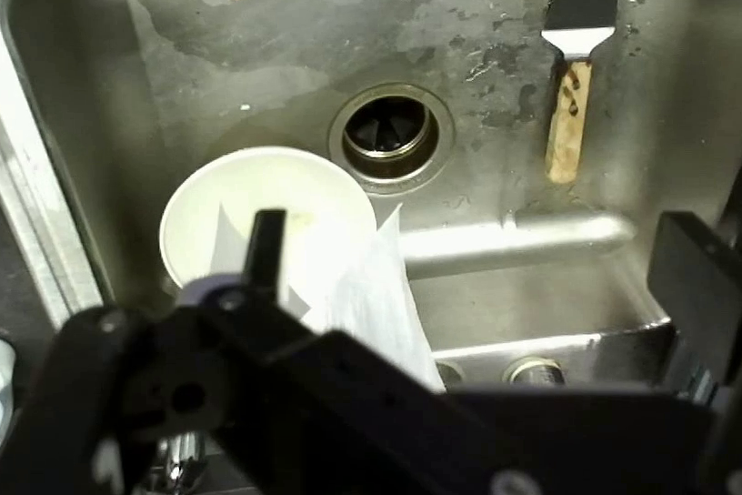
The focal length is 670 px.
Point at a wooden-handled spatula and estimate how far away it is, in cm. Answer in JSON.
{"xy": [568, 116], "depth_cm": 57.2}
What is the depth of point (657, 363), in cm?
58.3
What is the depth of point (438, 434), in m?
0.078
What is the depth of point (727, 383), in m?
0.133
